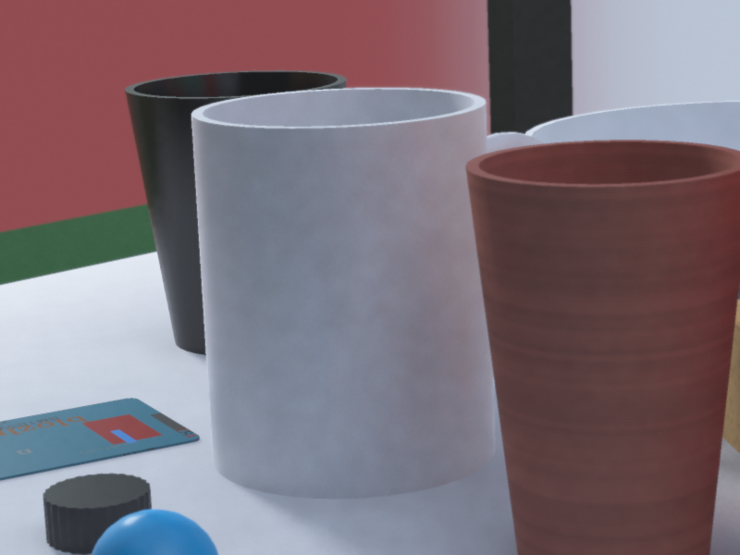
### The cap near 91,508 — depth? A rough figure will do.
471 mm

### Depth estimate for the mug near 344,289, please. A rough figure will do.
494 mm

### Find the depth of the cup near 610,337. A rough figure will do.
419 mm

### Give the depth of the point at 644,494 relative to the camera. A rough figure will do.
431 mm

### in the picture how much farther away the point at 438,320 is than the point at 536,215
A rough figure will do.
89 mm

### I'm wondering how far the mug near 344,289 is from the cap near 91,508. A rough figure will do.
86 mm

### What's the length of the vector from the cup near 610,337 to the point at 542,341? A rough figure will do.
16 mm

